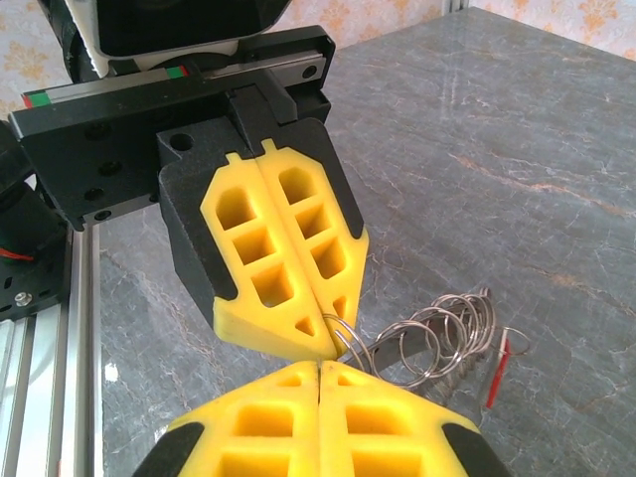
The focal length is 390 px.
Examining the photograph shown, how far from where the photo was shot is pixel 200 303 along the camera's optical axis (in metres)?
0.122

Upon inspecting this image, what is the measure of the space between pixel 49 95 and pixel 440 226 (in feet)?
1.044

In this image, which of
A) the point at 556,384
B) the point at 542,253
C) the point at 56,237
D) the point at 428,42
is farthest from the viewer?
the point at 428,42

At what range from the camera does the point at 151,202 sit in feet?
0.455

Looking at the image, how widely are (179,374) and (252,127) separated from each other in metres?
0.245

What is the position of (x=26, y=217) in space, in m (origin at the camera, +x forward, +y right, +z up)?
(0.371, -0.285, 0.018)

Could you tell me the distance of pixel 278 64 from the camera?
0.133 metres

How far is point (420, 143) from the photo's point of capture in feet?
1.484

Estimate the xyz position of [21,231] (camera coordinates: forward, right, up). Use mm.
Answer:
(372, -290, 4)

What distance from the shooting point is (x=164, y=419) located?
272 mm

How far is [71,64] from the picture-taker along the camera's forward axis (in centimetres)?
14.1

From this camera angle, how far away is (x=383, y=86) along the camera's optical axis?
1.838ft

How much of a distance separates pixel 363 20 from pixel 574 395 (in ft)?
2.321

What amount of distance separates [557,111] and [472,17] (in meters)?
0.341

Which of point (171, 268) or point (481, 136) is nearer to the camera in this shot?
point (171, 268)

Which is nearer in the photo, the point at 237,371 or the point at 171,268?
the point at 237,371

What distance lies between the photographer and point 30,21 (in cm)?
53.9
